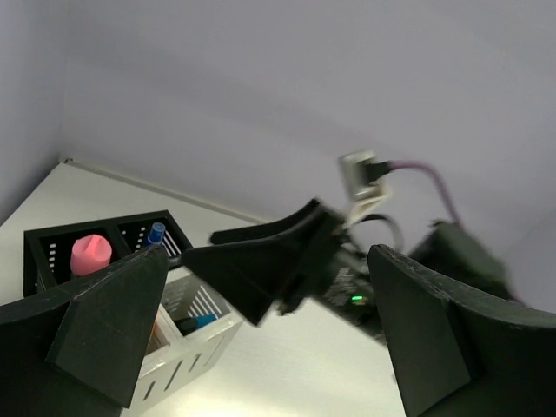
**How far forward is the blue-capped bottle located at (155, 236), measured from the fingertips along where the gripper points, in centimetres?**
18.3 cm

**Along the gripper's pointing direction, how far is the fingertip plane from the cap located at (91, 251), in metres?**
0.127 m

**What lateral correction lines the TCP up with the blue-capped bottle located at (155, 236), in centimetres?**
16.3 cm to the left

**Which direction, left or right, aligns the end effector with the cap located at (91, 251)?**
Left

